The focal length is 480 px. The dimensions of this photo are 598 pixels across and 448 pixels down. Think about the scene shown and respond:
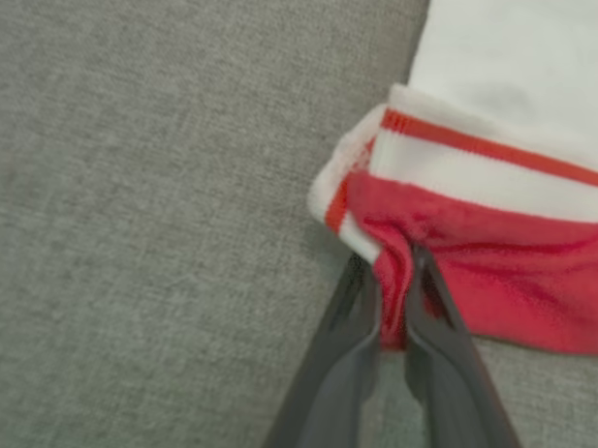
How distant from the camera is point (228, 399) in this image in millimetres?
90

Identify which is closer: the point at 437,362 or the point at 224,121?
the point at 437,362

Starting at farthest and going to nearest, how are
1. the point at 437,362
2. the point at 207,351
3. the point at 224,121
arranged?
1. the point at 224,121
2. the point at 207,351
3. the point at 437,362

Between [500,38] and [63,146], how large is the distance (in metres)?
0.108

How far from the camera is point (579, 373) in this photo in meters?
0.099

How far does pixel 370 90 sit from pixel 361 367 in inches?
3.06

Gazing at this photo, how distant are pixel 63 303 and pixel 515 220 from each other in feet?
0.302

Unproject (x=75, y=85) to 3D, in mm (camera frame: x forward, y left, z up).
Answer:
(113, 49, 31)

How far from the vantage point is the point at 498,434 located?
59 millimetres

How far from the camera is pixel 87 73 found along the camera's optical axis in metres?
0.114

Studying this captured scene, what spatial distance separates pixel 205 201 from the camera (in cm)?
10.5

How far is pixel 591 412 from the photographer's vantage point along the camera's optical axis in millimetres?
96

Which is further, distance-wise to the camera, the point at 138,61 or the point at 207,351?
the point at 138,61

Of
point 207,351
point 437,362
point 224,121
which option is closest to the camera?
point 437,362

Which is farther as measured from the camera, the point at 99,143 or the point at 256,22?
the point at 256,22

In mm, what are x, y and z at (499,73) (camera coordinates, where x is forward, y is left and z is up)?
(113, -51, 39)

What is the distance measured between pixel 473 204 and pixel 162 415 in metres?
0.073

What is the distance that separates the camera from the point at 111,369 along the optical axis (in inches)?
3.54

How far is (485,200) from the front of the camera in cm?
9.8

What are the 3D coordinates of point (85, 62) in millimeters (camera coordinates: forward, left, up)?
(116, 48, 37)

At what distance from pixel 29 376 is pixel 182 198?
42 millimetres

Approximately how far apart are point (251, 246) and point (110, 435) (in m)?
0.042

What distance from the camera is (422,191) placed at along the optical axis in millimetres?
95
